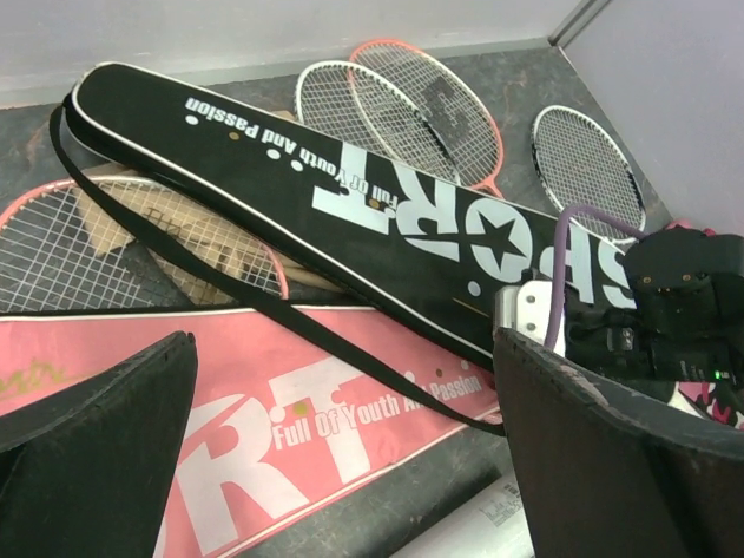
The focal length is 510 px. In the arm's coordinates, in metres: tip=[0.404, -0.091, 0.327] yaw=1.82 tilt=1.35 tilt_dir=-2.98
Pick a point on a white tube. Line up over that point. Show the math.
White tube: at (482, 531)
Going straight down, the gripper lands at: (219, 454)
Offset right in the image ≈ 0.219 m
Offset up in the image ≈ -0.055 m
Image right, in the arm's axes = (cos(yaw), sin(yaw)) = (cos(1.82), sin(1.82)) = (-0.247, 0.969)
Image up, in the arm's axes = (-sin(yaw), cos(yaw)) = (-0.969, -0.247)
Move = offset right × image right + offset up × image up = 0.219 × (-0.247, 0.969) + (-0.055) × (-0.969, -0.247) = (-0.001, 0.226) m
Target = tip + move = (0.404, -0.091) + (-0.001, 0.226) = (0.403, 0.135) m
Distance to move = √((-0.001)² + 0.226²) = 0.226 m
Already lined up (within 0.02 m)? 0.226 ≥ 0.02, so no
